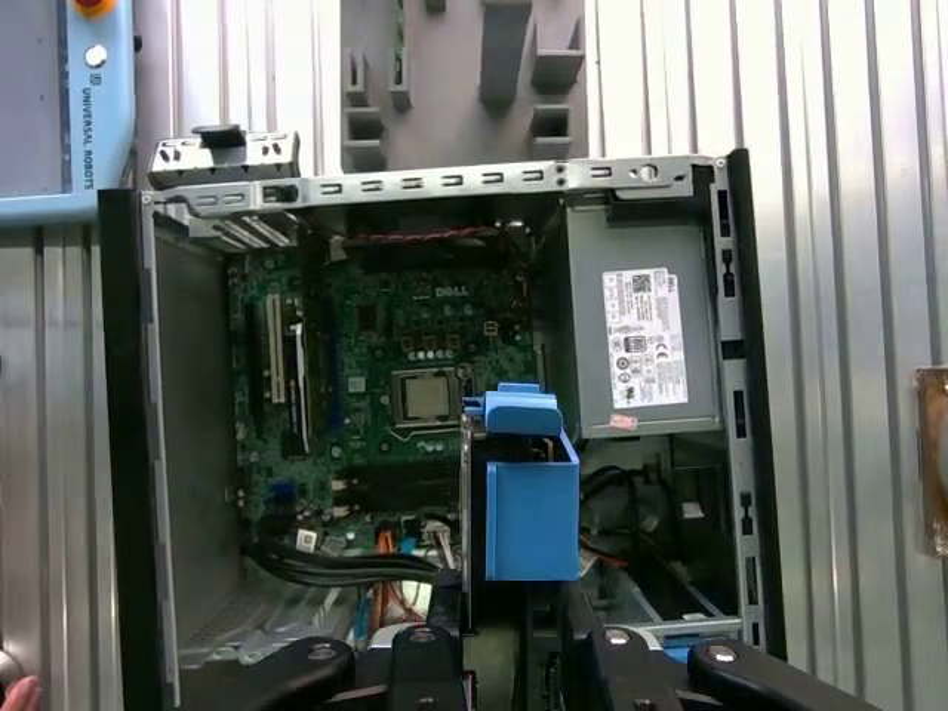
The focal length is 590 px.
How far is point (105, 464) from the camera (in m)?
0.483
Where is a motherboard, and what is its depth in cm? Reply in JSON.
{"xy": [360, 359], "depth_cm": 47.0}
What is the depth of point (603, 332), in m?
0.332
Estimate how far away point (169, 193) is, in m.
0.321
